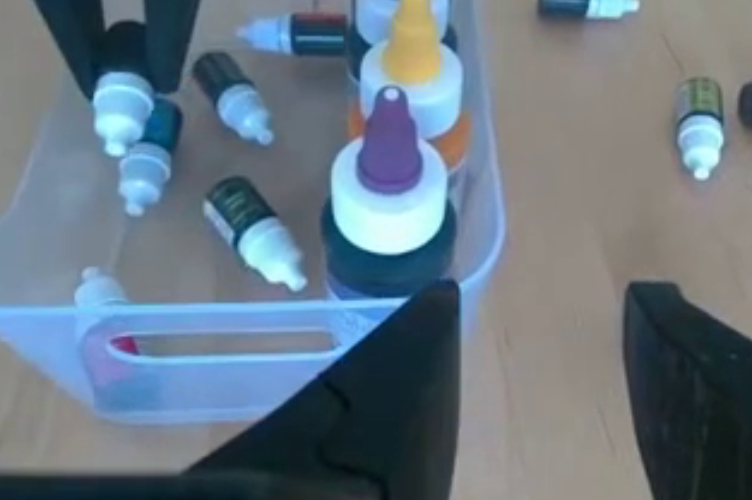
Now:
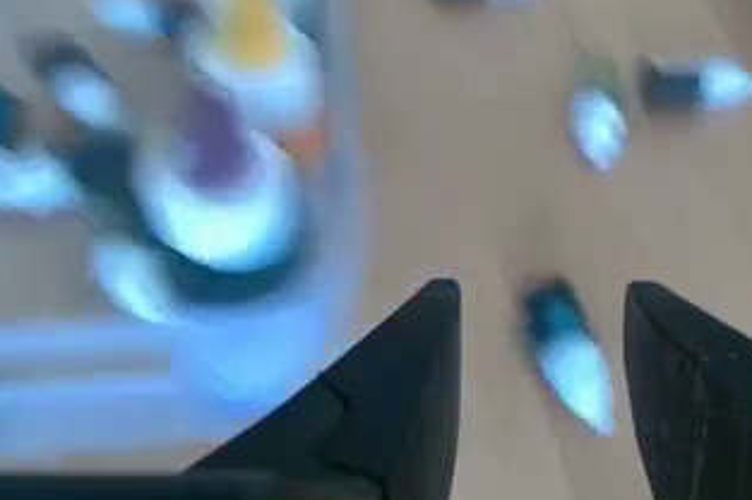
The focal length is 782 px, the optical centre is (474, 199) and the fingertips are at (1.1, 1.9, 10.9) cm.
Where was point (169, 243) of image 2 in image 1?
[345, 236]
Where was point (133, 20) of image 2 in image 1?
[272, 39]
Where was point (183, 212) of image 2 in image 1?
[356, 208]
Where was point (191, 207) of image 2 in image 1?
[362, 204]
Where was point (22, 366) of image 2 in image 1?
[205, 335]
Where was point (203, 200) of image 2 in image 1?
[375, 198]
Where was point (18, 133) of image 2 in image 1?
[175, 136]
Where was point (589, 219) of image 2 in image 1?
[693, 230]
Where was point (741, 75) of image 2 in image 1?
out of view
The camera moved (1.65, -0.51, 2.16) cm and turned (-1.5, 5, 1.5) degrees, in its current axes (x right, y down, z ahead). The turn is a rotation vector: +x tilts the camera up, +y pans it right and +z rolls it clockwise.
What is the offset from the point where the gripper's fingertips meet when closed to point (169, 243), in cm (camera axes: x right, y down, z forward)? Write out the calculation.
Same point in image 1: (345, 236)
Lens distortion: small
With the camera's turn undone = (345, 236) rotated by (1.5, -5, -1.5) degrees = (275, 220)
Parallax in x = 275 − 169 = 106 px
Pixels from centre = 275 − 474 = -199 px
Depth = (focal length × move right − pixels from centre × move ahead) ÷ parallax = (782 × 1.65 − (-199) × 2.16) ÷ 106 = (1290.3 − (-429.84)) ÷ 106 = 1720.14 ÷ 106 = 16.2 cm
Right of the camera = (x − centre x) × depth ÷ focal length = (169 − 474) × 16.2 ÷ 782 = -6.3 cm
Down from the camera = (y − centre y) × depth ÷ focal length = (243 − 199) × 16.2 ÷ 782 = 0.9 cm
From the fingertips = (right, down, depth) − fingertips = (-6.3, 0.9, 16.2) − (1.1, 1.9, 10.9) = (-7.4, -1.0, 5.3) cm
Would closing now pinch that exact spot? no
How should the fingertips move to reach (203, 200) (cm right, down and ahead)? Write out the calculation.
Same point in image 1: (375, 198)
Lens distortion: small
With the camera's turn undone = (375, 198) rotated by (1.5, -5, -1.5) degrees = (304, 181)
Parallax in x = 304 − 203 = 101 px
Pixels from centre = 304 − 474 = -170 px
Depth = (focal length × move right − pixels from centre × move ahead) ÷ parallax = (782 × 1.65 − (-170) × 2.16) ÷ 101 = (1290.3 − (-367.2)) ÷ 101 = 1657.5 ÷ 101 = 16.4 cm
Right of the camera = (x − centre x) × depth ÷ focal length = (203 − 474) × 16.4 ÷ 782 = -5.7 cm
Down from the camera = (y − centre y) × depth ÷ focal length = (200 − 199) × 16.4 ÷ 782 = 0.0 cm
From the fingertips = (right, down, depth) − fingertips = (-5.7, 0.0, 16.4) − (1.1, 1.9, 10.9) = (-6.8, -1.9, 5.5) cm
Would closing now pinch that exact spot? no
